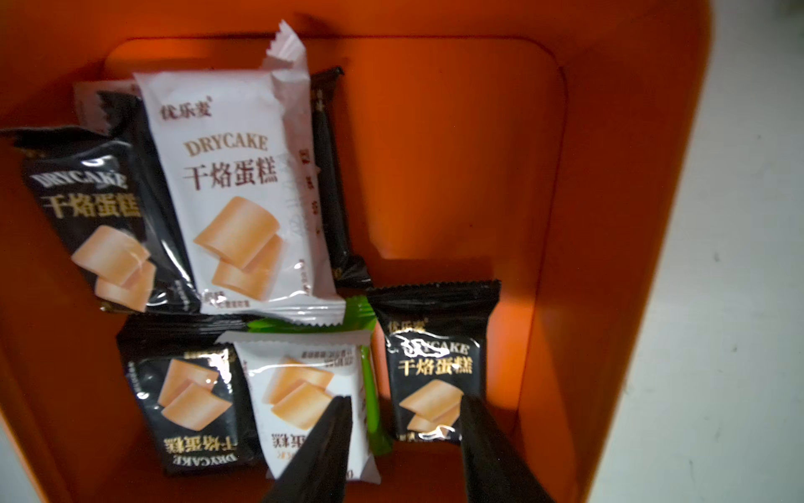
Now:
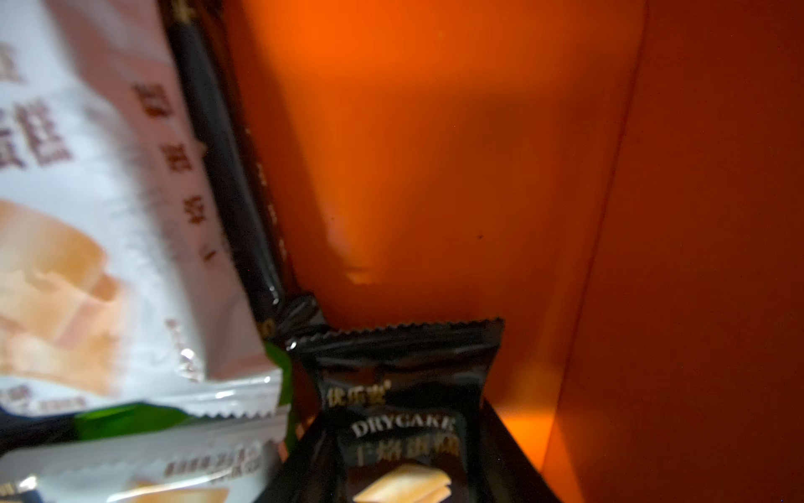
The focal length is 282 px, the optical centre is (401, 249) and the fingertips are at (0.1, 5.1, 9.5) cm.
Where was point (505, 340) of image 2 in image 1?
[501, 294]
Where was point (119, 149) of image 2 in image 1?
[296, 178]
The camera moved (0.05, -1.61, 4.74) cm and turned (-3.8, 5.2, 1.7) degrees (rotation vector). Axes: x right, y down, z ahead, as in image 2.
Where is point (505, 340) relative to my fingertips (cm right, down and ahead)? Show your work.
Same point in image 1: (501, 294)
Lens distortion: small
With the camera's turn undone = (501, 294) rotated by (3.8, -5.2, -1.7) degrees = (473, 272)
Disparity in y = 272 - 340 = -68 px
Pixels from centre = 272 - 249 = 23 px
Depth = (focal length * move down - pixels from centre * move ahead) / disparity = (282 * (-1.61) - 23 * 4.74) / (-68) = (-454.02 - 109.02) / (-68) = -563.04 / (-68) = 8.3 cm
Right of the camera ≈ 3.0 cm
Down from the camera ≈ 2.5 cm
From the fingertips = (right, down, depth) - fingertips = (3.0, 2.5, 8.3) - (0.1, 5.1, 9.5) = (2.9, -2.6, -1.2) cm
Would closing now pinch that exact spot? no
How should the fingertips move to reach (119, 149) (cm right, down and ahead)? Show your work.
Same point in image 1: (296, 178)
Lens distortion: small
With the camera's turn undone = (296, 178) rotated by (3.8, -5.2, -1.7) degrees = (261, 158)
Disparity in x = 261 - 119 = 142 px
Pixels from centre = 261 - 401 = -140 px
Depth = (focal length * move right - pixels from centre * move ahead) / disparity = (282 * 0.05 - (-140) * 4.74) / 142 = (14.1 - (-663.6)) / 142 = 677.7 / 142 = 4.8 cm
Right of the camera = (x - centre x) * depth / focal length = (119 - 401) * 4.8 / 282 = -4.8 cm
Down from the camera = (y - centre y) * depth / focal length = (149 - 249) * 4.8 / 282 = -1.7 cm
From the fingertips = (right, down, depth) - fingertips = (-4.8, -1.7, 4.8) - (0.1, 5.1, 9.5) = (-4.9, -6.8, -4.7) cm
Would closing now pinch that exact spot? no
